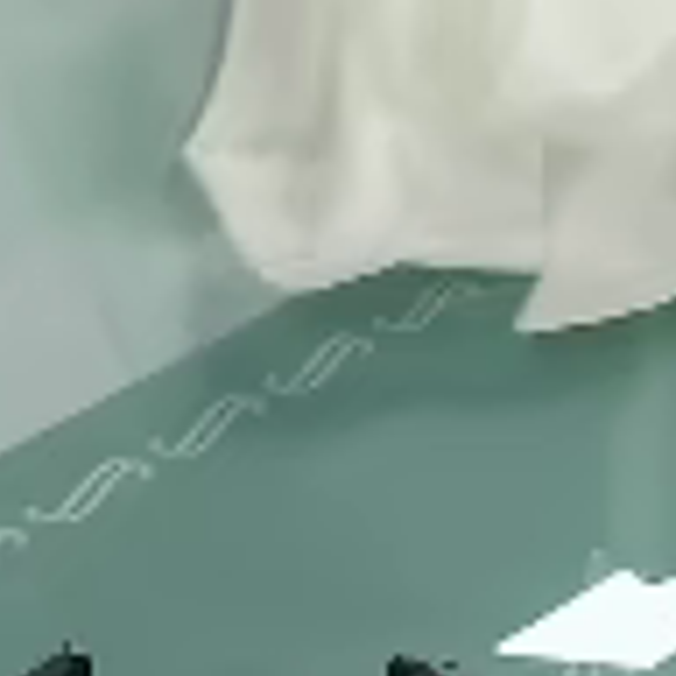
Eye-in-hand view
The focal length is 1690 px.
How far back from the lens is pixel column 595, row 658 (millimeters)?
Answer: 472
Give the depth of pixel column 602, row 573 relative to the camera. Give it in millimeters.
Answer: 473
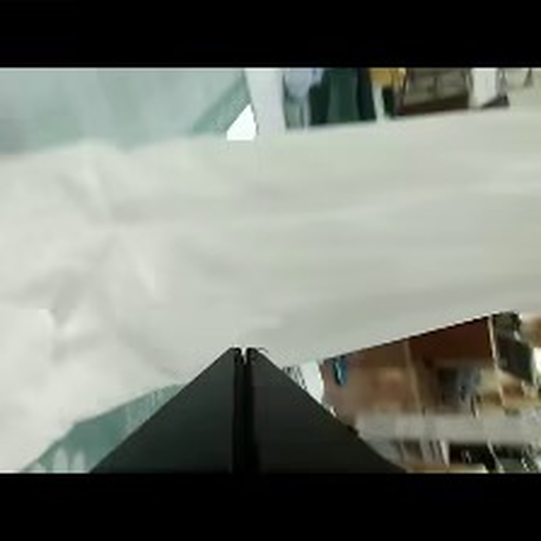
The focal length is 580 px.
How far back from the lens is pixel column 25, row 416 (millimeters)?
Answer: 345
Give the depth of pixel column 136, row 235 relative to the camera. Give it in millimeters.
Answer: 428
